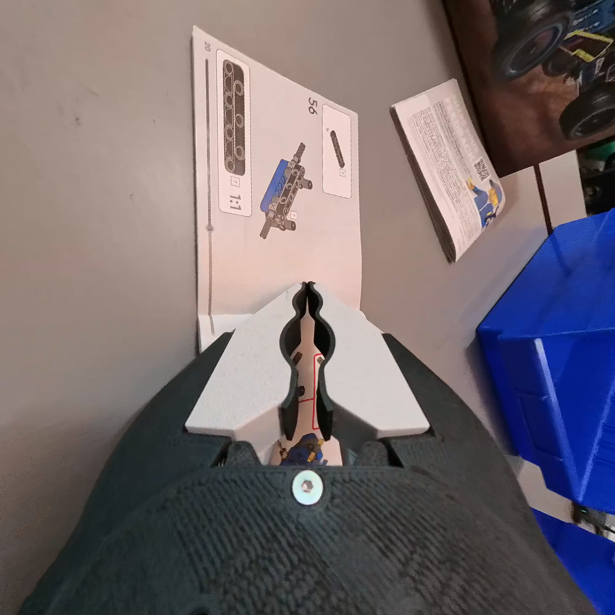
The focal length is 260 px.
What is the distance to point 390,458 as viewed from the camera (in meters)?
0.059

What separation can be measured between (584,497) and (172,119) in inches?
18.06

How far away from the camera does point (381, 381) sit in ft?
0.249

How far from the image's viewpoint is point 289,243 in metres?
0.149

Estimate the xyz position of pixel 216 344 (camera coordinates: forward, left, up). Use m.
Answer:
(0.089, 0.032, -0.013)

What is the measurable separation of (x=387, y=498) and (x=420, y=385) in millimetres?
35

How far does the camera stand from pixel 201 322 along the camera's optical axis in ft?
0.413

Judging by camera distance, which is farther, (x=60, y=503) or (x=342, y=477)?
(x=60, y=503)

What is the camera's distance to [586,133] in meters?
0.214

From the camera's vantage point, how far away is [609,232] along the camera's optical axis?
0.281 meters

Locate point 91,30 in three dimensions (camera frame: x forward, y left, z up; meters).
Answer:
(0.105, 0.088, 0.112)

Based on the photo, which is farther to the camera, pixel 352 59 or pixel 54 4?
pixel 352 59

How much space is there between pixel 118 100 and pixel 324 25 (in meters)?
0.140

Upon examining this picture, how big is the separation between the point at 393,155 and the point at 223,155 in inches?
5.21

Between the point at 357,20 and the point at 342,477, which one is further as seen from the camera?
the point at 357,20

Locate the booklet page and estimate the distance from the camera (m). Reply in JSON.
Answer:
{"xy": [276, 233], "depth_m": 0.146}

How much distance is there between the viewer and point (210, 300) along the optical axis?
12.8 cm

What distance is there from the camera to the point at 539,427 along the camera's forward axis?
9.56 inches
